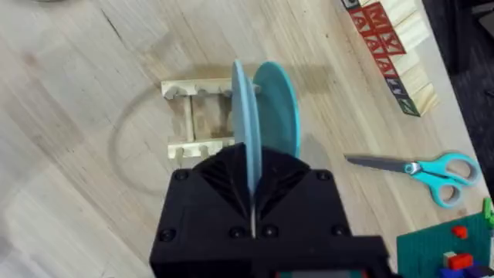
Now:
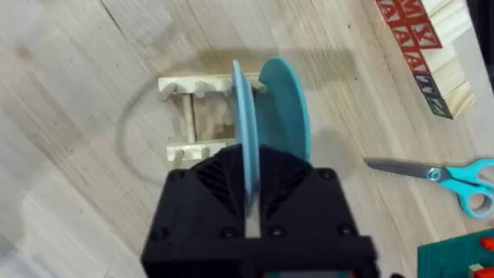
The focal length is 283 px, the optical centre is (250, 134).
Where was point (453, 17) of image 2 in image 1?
[414, 27]
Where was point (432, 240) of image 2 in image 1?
[409, 230]
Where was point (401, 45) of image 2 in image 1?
[373, 52]
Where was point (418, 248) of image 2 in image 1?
[397, 238]
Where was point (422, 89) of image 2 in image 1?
[393, 90]
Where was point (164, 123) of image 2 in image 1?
[161, 124]
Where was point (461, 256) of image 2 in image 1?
[436, 244]
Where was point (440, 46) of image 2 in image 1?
[404, 52]
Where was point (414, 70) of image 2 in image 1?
[384, 74]
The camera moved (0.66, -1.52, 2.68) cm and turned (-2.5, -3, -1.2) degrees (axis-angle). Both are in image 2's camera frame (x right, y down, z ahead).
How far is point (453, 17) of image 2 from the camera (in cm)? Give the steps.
In image 1: (414, 27)
Lens distortion: small
With the camera's turn undone = (414, 27) rotated by (2.5, 3, 1.2) degrees = (440, 13)
Parallax in x = 440 - 453 = -13 px
Pixels from centre = 440 - 250 = 190 px
Depth = (focal length * move right - pixels from centre * move ahead) / parallax = (283 * 0.66 - 190 * 2.68) / (-13) = (186.78 - 509.2) / (-13) = -322.42 / (-13) = 24.8 cm
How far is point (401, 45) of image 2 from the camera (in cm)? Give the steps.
In image 1: (373, 52)
Lens distortion: small
With the camera's turn undone = (373, 52) rotated by (2.5, 3, 1.2) degrees = (395, 39)
Parallax in x = 395 - 401 = -6 px, too small to triangulate
Depth by eye ~ 29.3 cm
